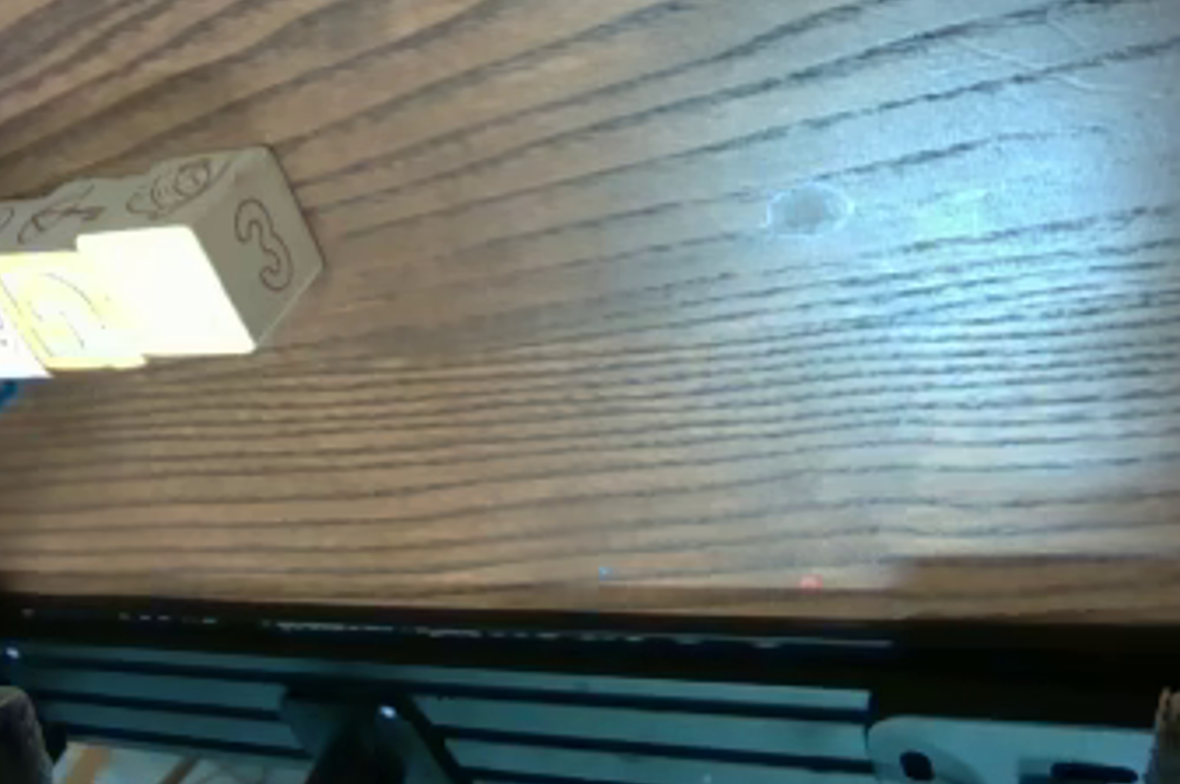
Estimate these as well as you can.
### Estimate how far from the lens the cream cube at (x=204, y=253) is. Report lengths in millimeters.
211 mm.

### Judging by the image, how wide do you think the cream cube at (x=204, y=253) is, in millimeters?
39 mm.

